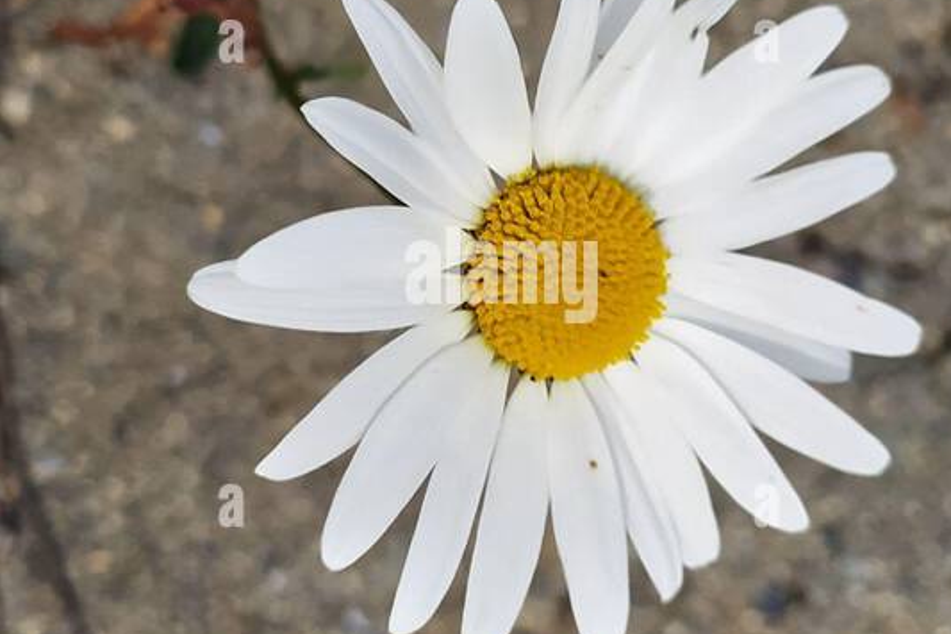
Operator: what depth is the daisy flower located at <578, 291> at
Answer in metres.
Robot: Around 0.12 metres
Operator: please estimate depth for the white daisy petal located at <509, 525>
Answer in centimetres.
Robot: Around 13 centimetres
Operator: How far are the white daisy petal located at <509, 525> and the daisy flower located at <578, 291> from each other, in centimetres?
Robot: Around 2 centimetres
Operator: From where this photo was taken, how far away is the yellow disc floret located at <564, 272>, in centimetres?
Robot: Around 12 centimetres
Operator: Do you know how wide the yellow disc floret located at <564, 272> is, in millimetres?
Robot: Around 15 millimetres
